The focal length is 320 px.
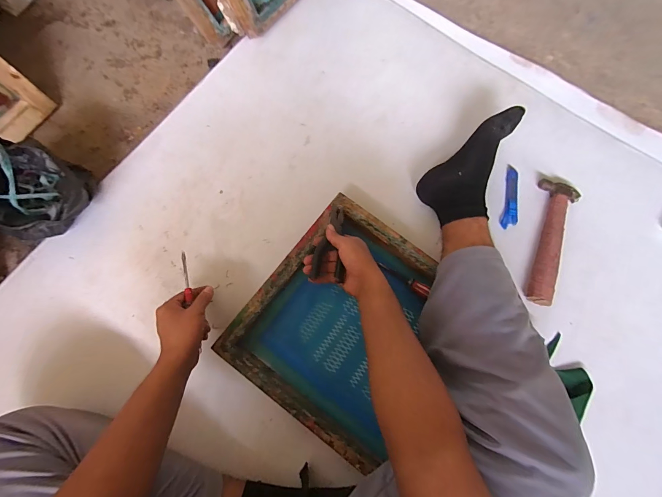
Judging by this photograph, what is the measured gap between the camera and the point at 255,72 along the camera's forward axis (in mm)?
680

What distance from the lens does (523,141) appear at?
68.0cm

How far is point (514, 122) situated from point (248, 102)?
52.4 centimetres

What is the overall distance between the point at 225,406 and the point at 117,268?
324 mm

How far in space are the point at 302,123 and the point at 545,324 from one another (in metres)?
0.623

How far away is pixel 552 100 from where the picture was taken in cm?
67.8

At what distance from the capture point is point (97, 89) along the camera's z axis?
694 millimetres

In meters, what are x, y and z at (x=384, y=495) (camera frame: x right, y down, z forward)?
(0.069, 0.321, 0.412)

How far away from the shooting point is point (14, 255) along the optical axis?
618 mm

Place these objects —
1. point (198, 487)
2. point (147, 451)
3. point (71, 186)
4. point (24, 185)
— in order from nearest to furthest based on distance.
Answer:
1. point (147, 451)
2. point (198, 487)
3. point (71, 186)
4. point (24, 185)

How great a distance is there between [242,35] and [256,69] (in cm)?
11.0

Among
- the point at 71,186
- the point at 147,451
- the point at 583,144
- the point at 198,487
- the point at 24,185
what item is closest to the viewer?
the point at 147,451

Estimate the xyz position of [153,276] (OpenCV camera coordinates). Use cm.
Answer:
(-33.2, 5.2, 59.4)

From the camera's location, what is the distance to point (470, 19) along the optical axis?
781mm

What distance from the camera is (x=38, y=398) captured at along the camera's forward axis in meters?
0.528

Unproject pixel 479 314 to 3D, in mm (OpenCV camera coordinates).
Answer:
(218, 96, 467)

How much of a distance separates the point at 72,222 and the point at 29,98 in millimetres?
280

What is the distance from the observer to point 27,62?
697 millimetres

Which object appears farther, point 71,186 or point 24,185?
point 24,185

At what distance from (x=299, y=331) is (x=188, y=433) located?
0.245 meters

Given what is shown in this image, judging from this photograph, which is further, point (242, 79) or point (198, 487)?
point (242, 79)

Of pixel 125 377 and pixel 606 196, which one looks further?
pixel 606 196

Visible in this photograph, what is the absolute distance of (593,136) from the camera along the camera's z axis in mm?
662
